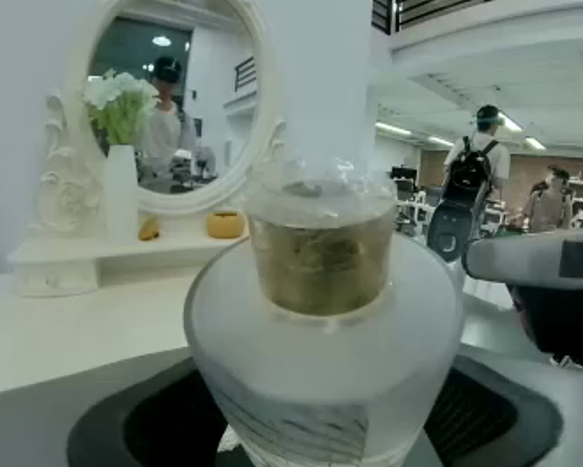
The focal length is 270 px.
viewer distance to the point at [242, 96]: 28.2 inches
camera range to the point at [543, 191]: 77.2 inches
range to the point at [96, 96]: 16.2 inches
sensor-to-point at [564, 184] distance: 74.3 inches
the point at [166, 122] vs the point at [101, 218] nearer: the point at [101, 218]
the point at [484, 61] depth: 81.0 inches
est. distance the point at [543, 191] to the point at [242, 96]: 115.1 inches
